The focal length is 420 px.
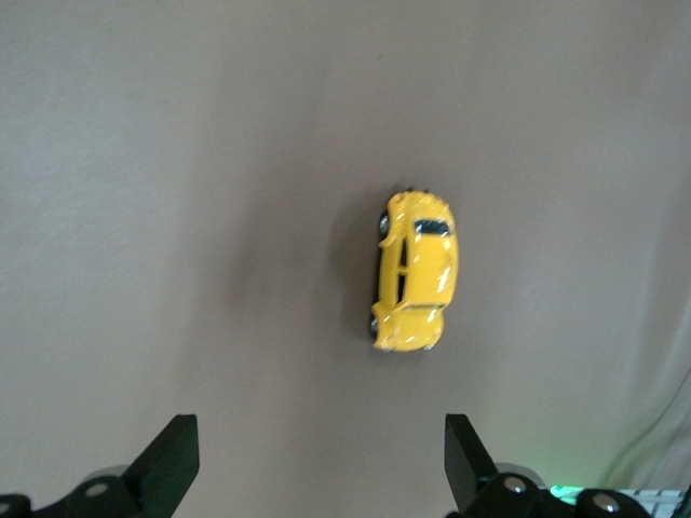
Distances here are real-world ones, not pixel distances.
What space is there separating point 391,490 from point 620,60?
0.372 metres

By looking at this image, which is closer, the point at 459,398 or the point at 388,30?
the point at 388,30

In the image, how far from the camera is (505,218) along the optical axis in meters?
0.307

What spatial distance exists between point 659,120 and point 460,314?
0.771 ft

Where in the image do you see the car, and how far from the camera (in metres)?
(416,271), 0.251 metres

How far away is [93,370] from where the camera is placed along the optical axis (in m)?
0.231

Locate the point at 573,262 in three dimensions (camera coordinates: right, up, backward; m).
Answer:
(0.183, 0.001, -0.339)

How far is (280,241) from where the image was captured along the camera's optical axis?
254 millimetres

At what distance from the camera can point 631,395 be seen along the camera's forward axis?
39.7cm

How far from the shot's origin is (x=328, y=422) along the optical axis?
289mm

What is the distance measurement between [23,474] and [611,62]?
471 mm

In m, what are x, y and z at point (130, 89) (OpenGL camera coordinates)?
(-0.112, 0.089, -0.212)

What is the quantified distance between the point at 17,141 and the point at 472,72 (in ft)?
0.860

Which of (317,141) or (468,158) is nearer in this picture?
(317,141)

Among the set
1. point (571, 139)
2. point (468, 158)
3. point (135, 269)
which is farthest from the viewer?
point (571, 139)

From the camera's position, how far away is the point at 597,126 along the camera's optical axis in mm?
321

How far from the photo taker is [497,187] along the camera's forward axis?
30.0 cm

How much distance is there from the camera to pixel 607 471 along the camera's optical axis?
1.332ft
